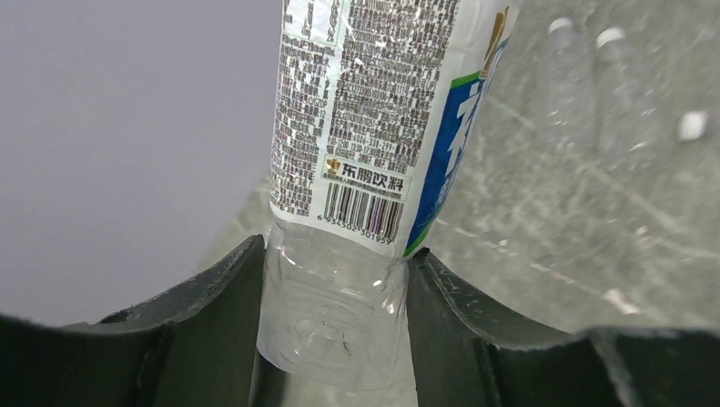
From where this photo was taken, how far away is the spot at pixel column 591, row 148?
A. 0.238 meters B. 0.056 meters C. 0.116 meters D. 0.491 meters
D

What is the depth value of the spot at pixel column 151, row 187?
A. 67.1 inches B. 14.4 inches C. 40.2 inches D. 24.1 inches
D

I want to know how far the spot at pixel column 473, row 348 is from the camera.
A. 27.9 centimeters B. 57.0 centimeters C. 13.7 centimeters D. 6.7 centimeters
D

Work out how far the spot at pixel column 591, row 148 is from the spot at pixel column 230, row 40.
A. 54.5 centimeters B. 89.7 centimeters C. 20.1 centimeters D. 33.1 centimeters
A

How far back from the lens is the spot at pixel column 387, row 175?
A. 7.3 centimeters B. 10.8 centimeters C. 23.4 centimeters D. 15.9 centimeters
B

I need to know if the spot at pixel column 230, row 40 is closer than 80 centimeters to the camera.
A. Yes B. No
A

